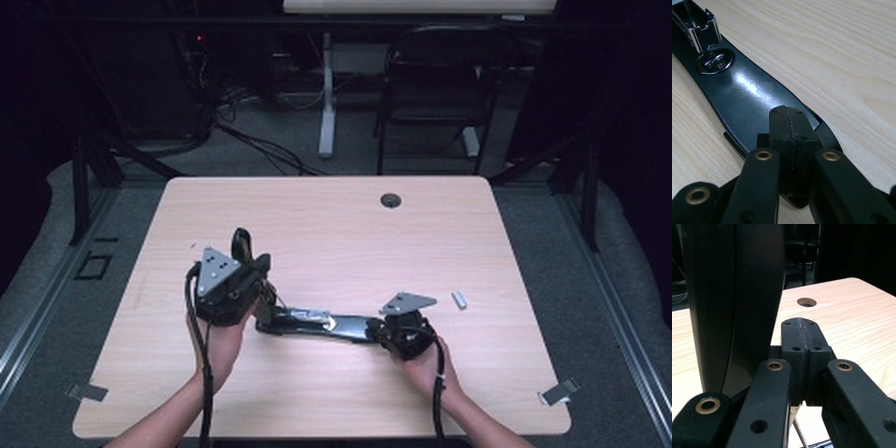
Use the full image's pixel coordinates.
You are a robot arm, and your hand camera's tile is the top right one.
deeper of pixel <806, 32> and the open metal magazine at <693, 23> = pixel <806, 32>
pixel <682, 186>–the open metal magazine at <693, 23> distance (m) = 0.100
pixel <815, 101> depth estimate (m) = 0.145
further back: pixel <882, 88> or pixel <827, 135> = pixel <882, 88>
pixel <682, 186> camera distance (m) = 0.113
